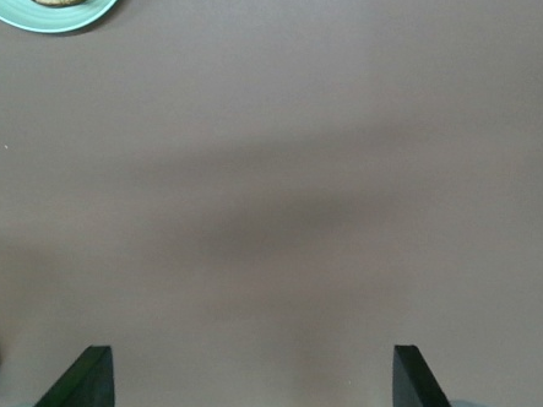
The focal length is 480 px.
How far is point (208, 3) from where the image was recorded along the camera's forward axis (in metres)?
0.513

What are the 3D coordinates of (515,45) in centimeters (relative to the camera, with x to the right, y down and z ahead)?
(28.0, -18.1, 52.5)

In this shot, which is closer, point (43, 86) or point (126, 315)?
point (43, 86)

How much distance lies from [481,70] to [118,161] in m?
0.440

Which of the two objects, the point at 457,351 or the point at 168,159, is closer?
the point at 168,159

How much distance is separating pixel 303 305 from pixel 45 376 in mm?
369

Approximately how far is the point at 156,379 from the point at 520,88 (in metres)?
0.602

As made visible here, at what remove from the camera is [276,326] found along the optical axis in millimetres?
644

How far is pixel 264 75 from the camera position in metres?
0.537

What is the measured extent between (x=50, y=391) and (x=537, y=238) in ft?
2.037

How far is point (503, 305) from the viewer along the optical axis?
0.633 meters

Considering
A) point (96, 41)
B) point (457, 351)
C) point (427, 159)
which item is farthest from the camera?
point (457, 351)

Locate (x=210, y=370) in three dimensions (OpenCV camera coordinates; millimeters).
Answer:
(-84, 229, 667)

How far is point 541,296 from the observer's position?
62.8 centimetres

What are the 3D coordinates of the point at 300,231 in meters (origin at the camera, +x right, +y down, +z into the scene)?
(0.037, 0.034, 0.599)

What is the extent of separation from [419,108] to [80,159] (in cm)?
40.8

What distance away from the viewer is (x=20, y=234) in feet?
1.979

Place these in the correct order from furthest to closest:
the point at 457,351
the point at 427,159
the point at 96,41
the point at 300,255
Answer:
1. the point at 457,351
2. the point at 300,255
3. the point at 427,159
4. the point at 96,41

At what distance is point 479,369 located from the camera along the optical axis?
665 millimetres

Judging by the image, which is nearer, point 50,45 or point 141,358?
point 50,45

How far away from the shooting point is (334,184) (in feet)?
1.899

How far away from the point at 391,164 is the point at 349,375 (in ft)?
0.998

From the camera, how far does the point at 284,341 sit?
651mm
